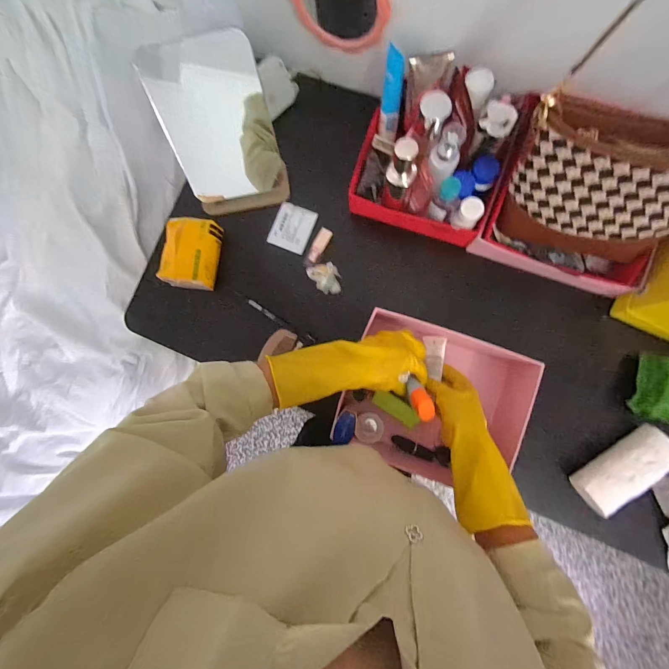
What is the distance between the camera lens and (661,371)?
1.622ft

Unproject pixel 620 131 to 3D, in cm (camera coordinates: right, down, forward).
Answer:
(32.9, -23.4, 37.2)

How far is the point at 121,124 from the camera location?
66.0cm

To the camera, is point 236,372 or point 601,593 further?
point 601,593

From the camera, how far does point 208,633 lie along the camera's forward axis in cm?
14.9

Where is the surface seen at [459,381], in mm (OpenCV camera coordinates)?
(184, 69, 476)

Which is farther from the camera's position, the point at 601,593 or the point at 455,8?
the point at 601,593

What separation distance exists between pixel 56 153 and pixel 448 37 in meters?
0.816

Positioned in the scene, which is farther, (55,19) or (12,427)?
(12,427)

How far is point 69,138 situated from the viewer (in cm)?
70.1

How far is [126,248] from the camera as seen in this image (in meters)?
0.707

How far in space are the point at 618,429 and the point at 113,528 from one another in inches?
27.22

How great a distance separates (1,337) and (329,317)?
0.860m

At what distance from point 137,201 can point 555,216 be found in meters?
0.791

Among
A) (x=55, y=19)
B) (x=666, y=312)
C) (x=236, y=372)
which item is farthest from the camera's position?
(x=55, y=19)

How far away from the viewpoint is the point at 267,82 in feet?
1.967

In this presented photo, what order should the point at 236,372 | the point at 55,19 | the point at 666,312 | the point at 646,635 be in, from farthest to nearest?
the point at 646,635 > the point at 55,19 > the point at 666,312 > the point at 236,372

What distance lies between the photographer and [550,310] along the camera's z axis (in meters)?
0.615

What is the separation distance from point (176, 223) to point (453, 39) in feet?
1.681

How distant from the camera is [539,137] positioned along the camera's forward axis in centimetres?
39.3

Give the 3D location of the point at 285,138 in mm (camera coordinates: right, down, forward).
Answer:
(-103, -411, 676)

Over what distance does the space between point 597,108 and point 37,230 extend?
104.0 centimetres

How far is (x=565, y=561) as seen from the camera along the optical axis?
115.6 cm
